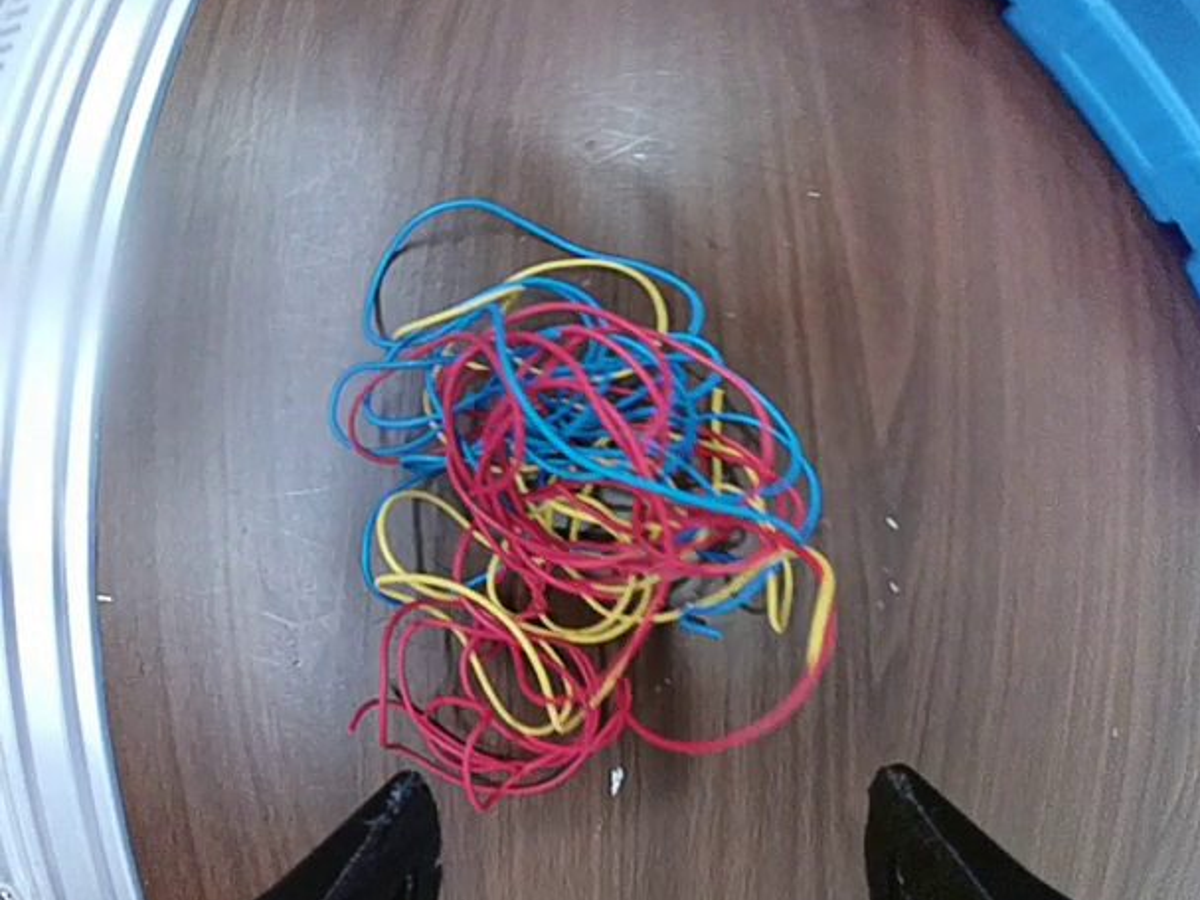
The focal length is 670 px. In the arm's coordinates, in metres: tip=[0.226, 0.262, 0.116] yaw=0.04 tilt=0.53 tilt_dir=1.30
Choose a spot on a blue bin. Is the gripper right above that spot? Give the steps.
Blue bin: pixel (1143, 76)
Spot straight below the gripper: (595, 672)
Error right in the picture ≈ 0.221 m
Error up in the picture ≈ 0.213 m
Picture right, in the arm's axes = (cos(yaw), sin(yaw)) = (cos(0.04), sin(0.04)) = (0.999, 0.040)
Picture up, in the arm's axes = (-sin(yaw), cos(yaw)) = (-0.040, 0.999)
Move = error right × picture right + error up × picture up = 0.221 × (0.999, 0.040) + 0.213 × (-0.040, 0.999) = (0.212, 0.222) m
Goal = tip + move = (0.226, 0.262) + (0.212, 0.222) = (0.438, 0.484) m
Length of the move = √(0.212² + 0.222²) = 0.307 m
Lined up (within 0.02 m)? 0.307 ≥ 0.02, so no
